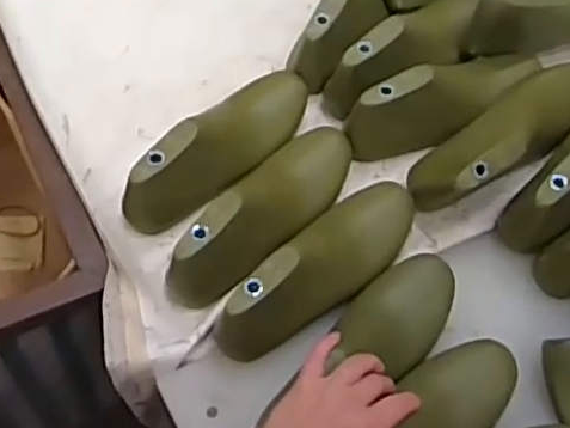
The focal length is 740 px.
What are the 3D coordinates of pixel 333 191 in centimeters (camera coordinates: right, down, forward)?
(4.8, -2.1, 73.2)

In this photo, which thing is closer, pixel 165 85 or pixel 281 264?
pixel 281 264

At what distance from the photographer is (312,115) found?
0.81 meters

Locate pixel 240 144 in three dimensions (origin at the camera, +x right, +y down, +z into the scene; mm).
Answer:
(-44, -68, 728)

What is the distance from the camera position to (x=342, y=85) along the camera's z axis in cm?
78.5

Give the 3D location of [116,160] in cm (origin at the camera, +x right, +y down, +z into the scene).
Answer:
(-17.4, -5.5, 75.9)

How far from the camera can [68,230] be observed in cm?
76.1

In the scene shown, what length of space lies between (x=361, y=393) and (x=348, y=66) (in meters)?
0.36

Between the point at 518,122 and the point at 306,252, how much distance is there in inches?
9.53

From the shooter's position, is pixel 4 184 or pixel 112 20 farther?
pixel 4 184

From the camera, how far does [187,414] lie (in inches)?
25.42

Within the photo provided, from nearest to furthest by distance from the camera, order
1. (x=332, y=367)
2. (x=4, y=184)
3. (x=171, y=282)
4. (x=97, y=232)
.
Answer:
(x=332, y=367)
(x=171, y=282)
(x=97, y=232)
(x=4, y=184)

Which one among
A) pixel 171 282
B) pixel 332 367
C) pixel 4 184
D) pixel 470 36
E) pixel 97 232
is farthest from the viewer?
pixel 4 184

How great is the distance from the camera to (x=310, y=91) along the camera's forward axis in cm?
80.2

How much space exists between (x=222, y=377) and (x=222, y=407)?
0.087 ft

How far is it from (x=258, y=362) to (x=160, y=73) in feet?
1.17

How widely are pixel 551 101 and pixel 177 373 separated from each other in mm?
451

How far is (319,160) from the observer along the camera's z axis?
2.399 feet

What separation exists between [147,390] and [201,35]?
1.377ft

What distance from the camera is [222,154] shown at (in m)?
0.71

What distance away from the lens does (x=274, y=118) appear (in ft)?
2.50

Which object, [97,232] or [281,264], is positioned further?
[97,232]

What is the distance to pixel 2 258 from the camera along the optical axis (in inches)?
46.98
